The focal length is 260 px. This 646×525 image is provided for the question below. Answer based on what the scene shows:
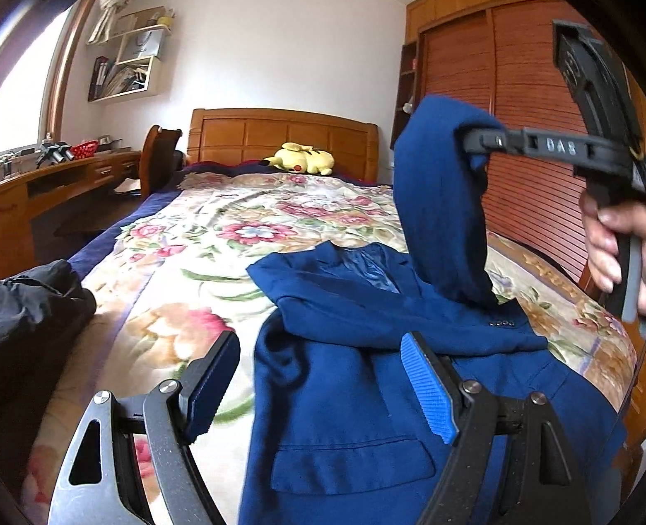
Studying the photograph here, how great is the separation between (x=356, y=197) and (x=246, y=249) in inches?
36.71

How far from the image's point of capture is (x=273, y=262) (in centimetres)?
43.7

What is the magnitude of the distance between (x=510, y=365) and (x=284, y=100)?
191.5 centimetres

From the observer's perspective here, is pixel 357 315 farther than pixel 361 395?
Yes

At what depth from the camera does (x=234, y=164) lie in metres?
1.58

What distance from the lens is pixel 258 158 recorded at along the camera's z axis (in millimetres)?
1620

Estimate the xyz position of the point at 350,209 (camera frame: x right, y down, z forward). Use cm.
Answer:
(11.4, -21.7, 104.2)

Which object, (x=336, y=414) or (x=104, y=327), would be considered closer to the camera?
(x=336, y=414)

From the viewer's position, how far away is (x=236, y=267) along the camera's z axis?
455 millimetres

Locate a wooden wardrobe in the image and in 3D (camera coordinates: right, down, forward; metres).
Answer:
(525,165), at (0.861, -0.418, 0.777)

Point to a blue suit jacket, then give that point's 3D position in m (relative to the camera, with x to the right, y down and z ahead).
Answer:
(367,389), at (0.044, 0.124, 0.227)

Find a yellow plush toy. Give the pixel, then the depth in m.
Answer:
(301,159), 1.548 m

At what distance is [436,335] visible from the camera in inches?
11.81

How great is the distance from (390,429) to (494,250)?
29.54 inches

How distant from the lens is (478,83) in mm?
929

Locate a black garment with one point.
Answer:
(32,298)

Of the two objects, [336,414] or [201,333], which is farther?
[201,333]

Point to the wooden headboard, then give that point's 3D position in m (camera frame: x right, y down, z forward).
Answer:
(280,132), at (-0.292, -0.906, 1.611)

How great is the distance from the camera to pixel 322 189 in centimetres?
140.2

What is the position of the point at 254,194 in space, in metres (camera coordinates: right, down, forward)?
(-0.297, -0.299, 1.071)

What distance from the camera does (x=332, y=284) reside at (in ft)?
1.21

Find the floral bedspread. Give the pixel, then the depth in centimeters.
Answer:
[210, 290], 37.1 centimeters

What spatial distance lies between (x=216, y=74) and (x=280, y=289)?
1.82m
